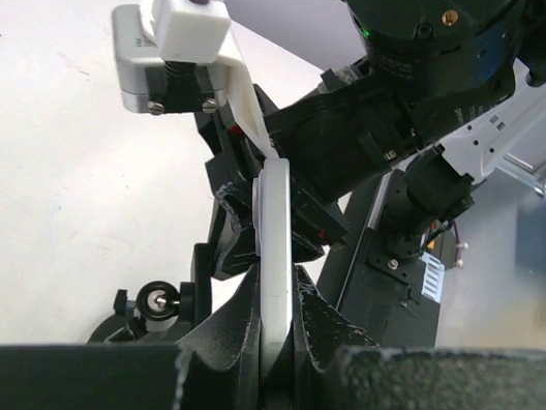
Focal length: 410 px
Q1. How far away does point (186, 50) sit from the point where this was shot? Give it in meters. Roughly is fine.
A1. 0.14 m.

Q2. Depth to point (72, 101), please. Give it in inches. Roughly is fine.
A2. 21 in.

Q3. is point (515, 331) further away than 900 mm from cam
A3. No.

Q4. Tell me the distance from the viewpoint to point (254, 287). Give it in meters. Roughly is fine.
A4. 0.12 m.

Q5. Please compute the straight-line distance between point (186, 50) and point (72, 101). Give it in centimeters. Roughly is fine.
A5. 47 cm.

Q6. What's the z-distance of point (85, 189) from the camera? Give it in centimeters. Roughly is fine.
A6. 47 cm.

